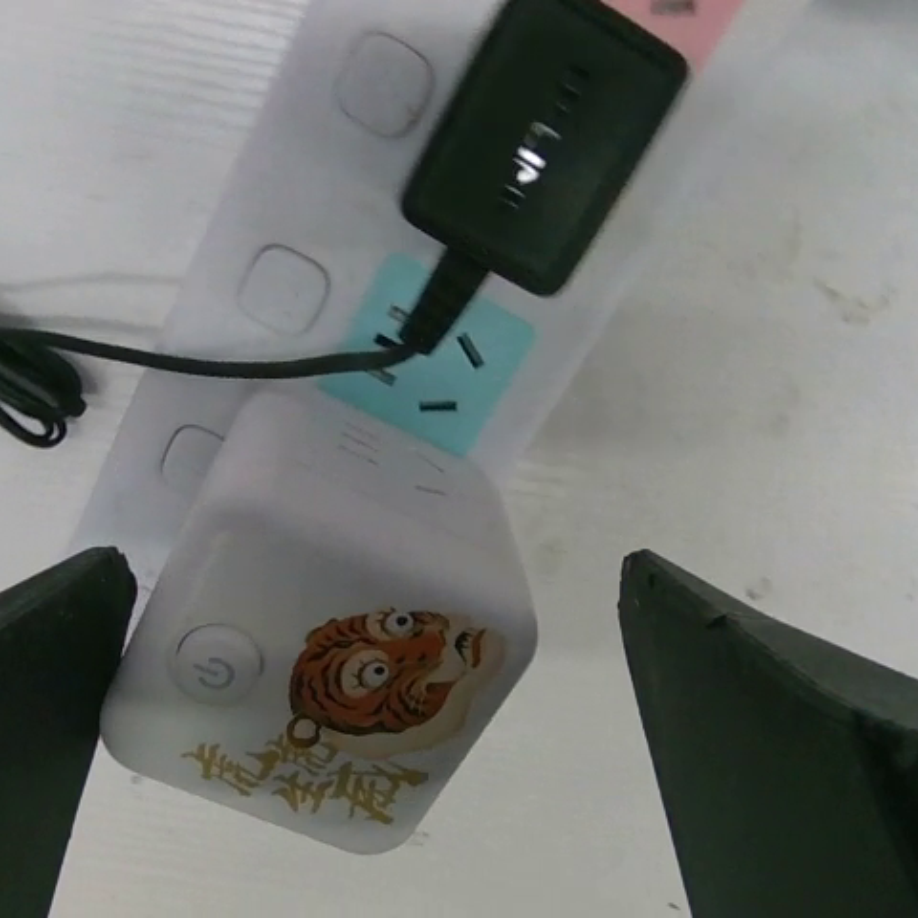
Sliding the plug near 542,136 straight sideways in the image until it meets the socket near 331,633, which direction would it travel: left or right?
left
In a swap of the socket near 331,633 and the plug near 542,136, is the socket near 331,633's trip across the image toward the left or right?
right
